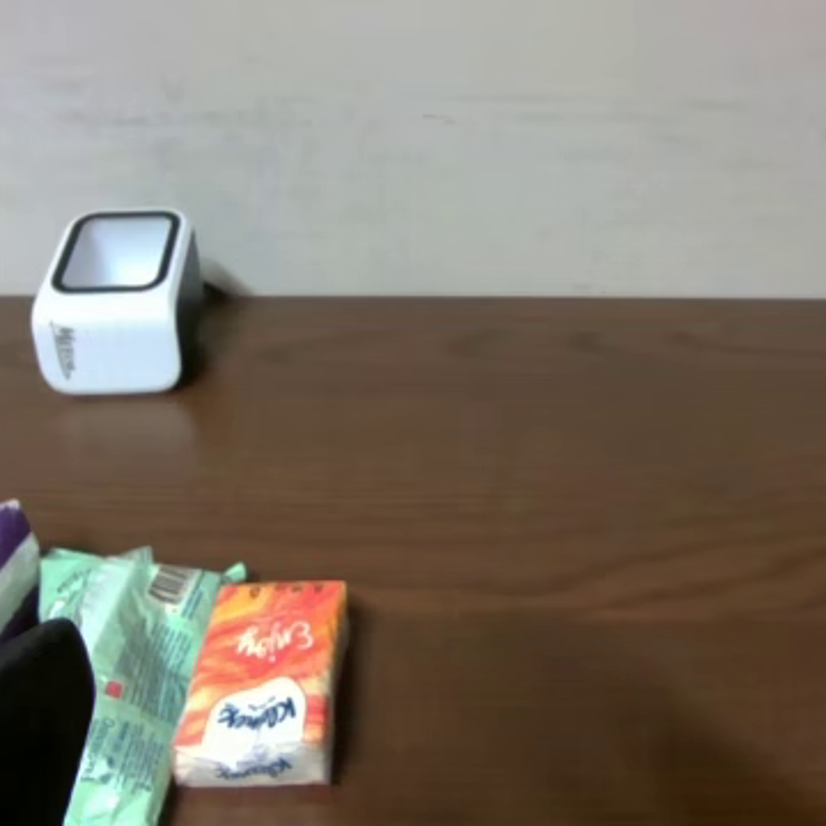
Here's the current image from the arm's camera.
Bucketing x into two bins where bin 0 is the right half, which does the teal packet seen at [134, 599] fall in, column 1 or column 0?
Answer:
Column 1
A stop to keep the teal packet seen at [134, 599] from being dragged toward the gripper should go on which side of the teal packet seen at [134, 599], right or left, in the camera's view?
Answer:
Right
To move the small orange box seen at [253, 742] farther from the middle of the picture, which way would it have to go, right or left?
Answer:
Left
